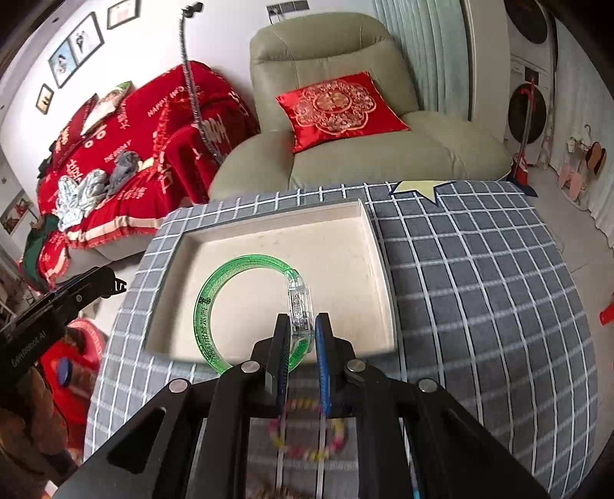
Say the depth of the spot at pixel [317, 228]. Approx. 334 millimetres
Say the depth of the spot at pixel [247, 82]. Approx. 1150 millimetres
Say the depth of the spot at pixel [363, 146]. Approx. 630 millimetres
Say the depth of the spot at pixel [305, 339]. Approx. 121 millimetres
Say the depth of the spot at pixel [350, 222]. Approx. 328 millimetres
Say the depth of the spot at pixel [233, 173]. Approx. 643 millimetres
